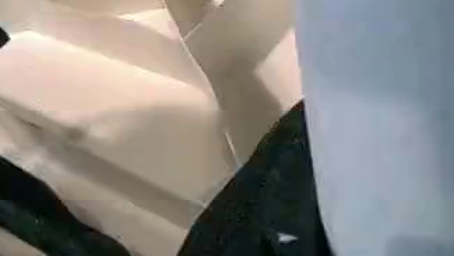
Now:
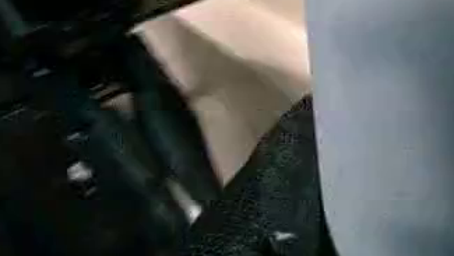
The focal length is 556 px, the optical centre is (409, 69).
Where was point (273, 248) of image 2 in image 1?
on the gripper
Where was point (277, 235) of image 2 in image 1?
on the gripper
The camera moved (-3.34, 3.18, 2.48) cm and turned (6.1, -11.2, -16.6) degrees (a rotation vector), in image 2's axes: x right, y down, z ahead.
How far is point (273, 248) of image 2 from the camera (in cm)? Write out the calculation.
Match in image 1: it moves with the camera, so can't triangulate
Depth ≈ 6.7 cm
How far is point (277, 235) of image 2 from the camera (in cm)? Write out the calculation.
Match in image 1: it moves with the camera, so can't triangulate
Depth ≈ 6.8 cm
